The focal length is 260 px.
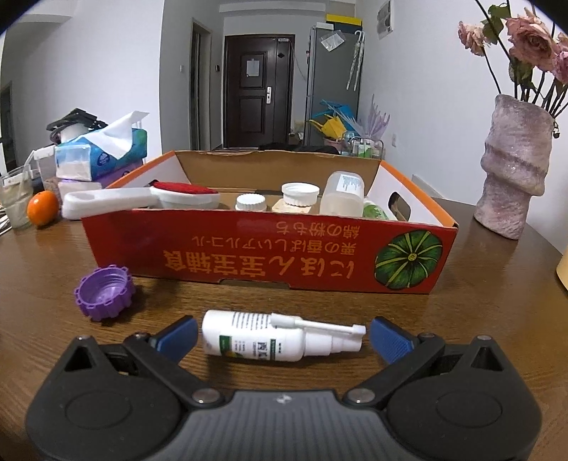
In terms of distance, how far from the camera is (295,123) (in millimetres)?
4167

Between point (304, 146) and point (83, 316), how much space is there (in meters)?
1.427

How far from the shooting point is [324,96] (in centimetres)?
245.8

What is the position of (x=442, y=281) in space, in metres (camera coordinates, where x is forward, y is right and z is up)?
(0.240, 0.163, -0.027)

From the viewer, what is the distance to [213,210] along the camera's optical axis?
0.587 feet

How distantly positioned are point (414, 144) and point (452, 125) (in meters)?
0.392

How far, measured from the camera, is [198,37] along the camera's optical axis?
2.581 metres

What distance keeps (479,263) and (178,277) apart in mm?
350

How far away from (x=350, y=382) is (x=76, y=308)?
0.232m

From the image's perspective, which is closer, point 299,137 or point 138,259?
point 138,259

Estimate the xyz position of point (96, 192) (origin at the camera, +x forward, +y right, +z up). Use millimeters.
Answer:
(151, -136, 46)

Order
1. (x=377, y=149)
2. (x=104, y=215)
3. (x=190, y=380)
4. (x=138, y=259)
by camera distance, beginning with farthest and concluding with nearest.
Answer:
(x=377, y=149) > (x=138, y=259) > (x=104, y=215) > (x=190, y=380)

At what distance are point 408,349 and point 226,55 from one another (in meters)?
4.959

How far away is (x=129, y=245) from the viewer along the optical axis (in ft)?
0.656

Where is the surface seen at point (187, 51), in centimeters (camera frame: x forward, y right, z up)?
(234.3, -119.6, 250.9)

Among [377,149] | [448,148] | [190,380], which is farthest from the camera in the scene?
[377,149]

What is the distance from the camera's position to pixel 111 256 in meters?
0.209

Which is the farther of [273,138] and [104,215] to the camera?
[273,138]

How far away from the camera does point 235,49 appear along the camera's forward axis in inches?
134.55

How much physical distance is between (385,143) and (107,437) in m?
2.047

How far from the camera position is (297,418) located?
1.90 inches

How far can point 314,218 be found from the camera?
0.180 m

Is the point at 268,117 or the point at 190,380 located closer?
the point at 190,380
